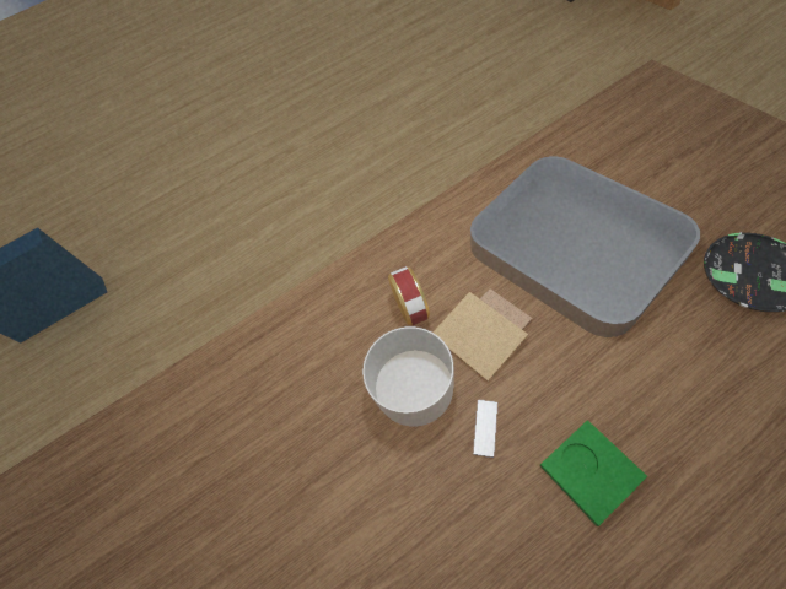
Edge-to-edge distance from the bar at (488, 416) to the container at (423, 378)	35mm
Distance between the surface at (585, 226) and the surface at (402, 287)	333mm
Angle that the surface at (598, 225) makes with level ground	0 deg
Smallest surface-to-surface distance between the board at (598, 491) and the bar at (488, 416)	56mm
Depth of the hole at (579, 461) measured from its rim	6mm
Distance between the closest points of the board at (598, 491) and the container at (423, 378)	134mm
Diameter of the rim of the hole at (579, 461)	42mm
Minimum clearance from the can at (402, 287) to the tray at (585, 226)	115mm
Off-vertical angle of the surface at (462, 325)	81 deg
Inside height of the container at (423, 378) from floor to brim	69mm
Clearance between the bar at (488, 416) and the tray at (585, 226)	169mm
